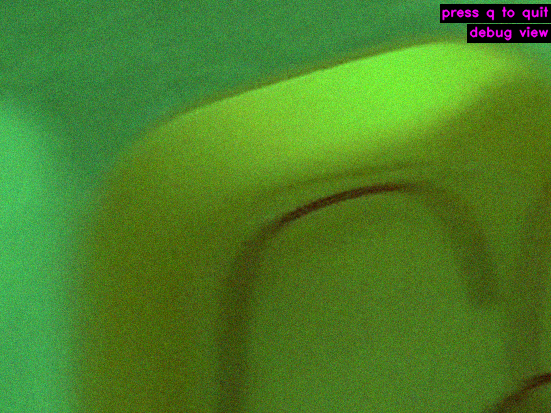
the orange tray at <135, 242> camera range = 282 millimeters
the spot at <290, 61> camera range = 361 millimeters
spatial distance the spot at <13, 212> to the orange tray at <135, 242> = 81 millimeters
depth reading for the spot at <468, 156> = 298 millimeters
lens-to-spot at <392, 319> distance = 287 millimeters
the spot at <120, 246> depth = 275 millimeters
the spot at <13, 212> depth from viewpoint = 339 millimeters
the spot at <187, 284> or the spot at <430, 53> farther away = the spot at <187, 284>
